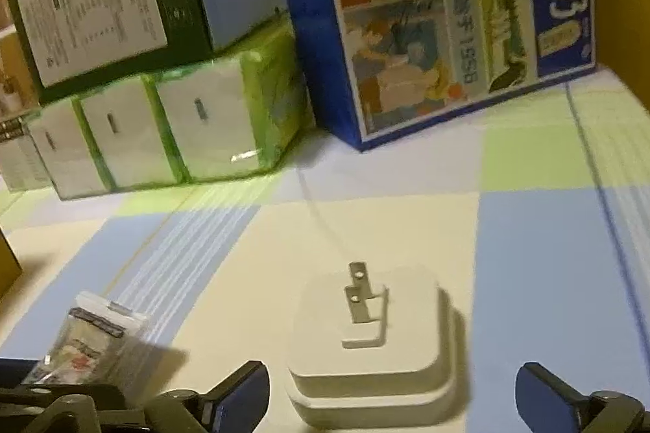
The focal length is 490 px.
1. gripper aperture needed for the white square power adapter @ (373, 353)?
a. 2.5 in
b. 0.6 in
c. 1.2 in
a. 2.5 in
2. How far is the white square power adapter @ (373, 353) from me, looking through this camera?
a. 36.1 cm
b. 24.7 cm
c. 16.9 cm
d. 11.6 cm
c. 16.9 cm
